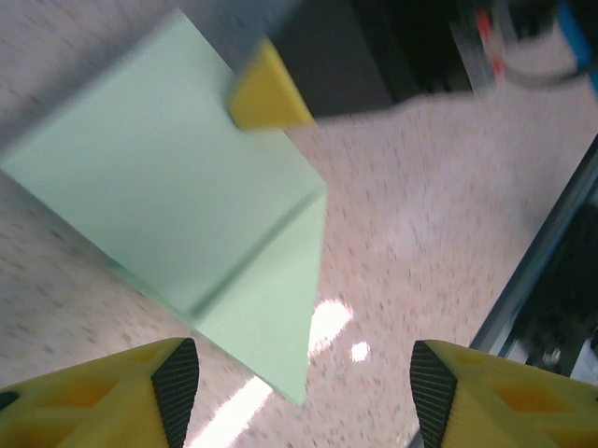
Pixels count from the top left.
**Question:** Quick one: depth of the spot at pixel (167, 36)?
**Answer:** Its depth is about 6.1 in.

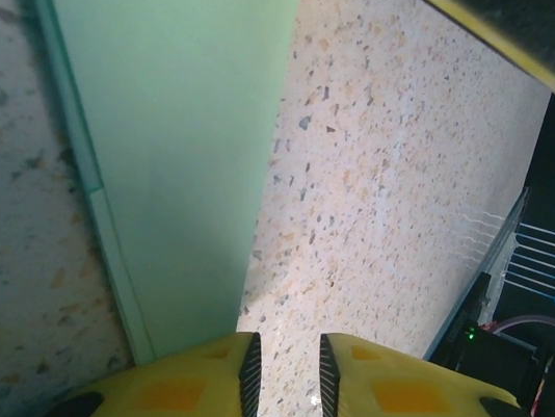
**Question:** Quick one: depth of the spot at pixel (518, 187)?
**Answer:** Its depth is about 18.6 in.

